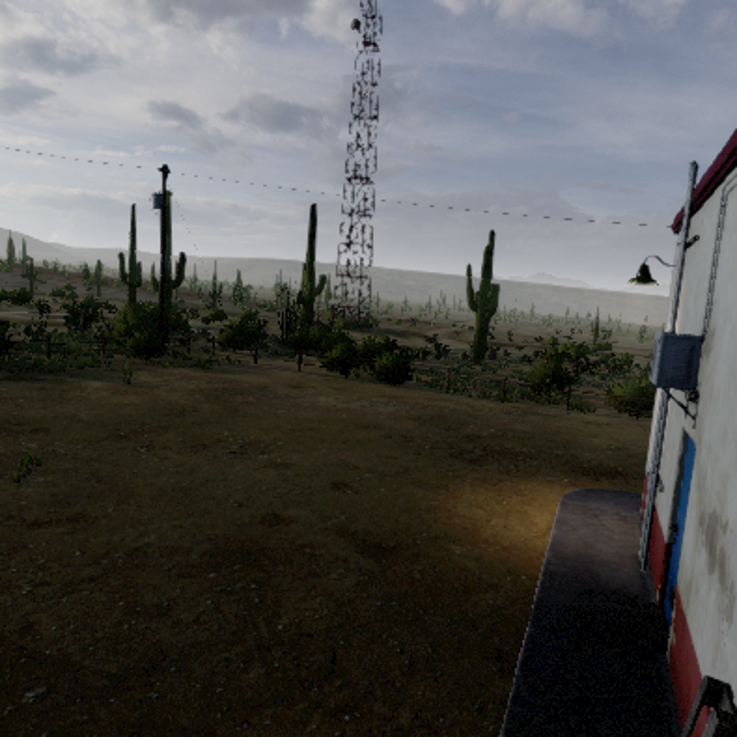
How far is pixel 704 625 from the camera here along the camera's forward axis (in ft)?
14.3

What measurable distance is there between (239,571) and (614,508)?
6.73 m

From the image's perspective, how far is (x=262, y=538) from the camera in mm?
8312

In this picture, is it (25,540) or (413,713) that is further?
(25,540)

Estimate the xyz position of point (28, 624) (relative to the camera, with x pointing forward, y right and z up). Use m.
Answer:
(5.85, -3.23, -2.46)

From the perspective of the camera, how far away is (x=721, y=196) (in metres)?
5.79

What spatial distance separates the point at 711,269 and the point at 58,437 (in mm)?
12410

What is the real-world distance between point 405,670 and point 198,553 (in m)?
3.40

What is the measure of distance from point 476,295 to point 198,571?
130 ft

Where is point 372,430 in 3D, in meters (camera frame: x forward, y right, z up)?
(15.52, 0.13, -1.63)

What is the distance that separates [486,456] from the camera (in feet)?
44.9

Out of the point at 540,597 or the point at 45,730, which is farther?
the point at 540,597

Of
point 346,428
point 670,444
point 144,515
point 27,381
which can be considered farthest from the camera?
point 27,381

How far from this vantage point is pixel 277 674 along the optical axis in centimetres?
529

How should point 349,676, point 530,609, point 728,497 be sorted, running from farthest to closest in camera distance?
point 530,609, point 349,676, point 728,497

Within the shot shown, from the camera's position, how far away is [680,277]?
772 centimetres

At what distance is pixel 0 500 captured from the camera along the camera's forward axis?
9021mm

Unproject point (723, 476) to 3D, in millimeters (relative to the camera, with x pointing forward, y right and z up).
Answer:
(4341, 2680, -822)

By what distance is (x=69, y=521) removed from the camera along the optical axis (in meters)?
8.47

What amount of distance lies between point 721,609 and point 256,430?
39.2 feet

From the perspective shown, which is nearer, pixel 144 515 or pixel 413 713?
pixel 413 713

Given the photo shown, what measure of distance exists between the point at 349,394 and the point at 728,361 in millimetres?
18143

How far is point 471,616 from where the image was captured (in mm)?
6496
